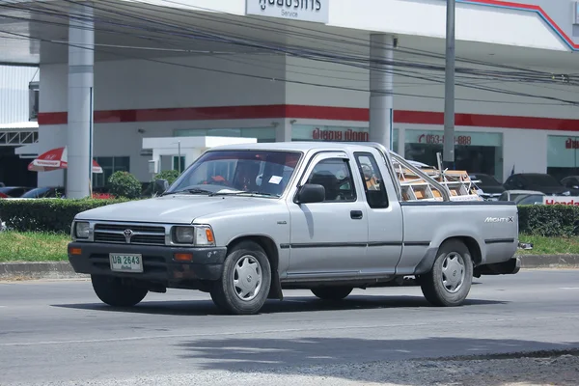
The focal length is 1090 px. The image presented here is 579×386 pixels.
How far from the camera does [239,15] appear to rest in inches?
1331

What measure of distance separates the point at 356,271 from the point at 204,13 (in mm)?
23022

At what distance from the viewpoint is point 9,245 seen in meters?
18.3

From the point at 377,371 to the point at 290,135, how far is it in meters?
35.4

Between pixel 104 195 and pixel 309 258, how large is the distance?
21.1m

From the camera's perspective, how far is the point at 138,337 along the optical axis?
926 cm

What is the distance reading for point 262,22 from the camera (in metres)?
35.4

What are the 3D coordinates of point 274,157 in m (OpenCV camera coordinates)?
(-0.16, -0.38, 11.72)

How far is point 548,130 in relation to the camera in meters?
52.1

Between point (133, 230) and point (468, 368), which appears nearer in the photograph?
point (468, 368)

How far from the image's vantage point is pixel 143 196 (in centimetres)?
3102

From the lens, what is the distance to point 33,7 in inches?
1297

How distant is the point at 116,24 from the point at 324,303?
66.7 feet

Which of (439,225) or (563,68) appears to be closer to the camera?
(439,225)

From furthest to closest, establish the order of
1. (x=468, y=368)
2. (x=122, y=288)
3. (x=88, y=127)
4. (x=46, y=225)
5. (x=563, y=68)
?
(x=563, y=68) → (x=88, y=127) → (x=46, y=225) → (x=122, y=288) → (x=468, y=368)

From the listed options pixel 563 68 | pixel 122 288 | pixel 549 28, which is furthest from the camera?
pixel 563 68

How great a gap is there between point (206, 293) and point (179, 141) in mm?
19650

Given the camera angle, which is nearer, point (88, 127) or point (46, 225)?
point (46, 225)

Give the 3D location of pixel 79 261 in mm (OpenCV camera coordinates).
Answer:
(-2130, 700, 11078)

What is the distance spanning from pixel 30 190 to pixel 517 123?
23.1 metres

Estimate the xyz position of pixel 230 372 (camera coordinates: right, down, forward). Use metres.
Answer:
(-0.41, 1.25, 7.57)

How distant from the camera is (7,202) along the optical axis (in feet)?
69.6

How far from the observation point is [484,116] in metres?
49.3
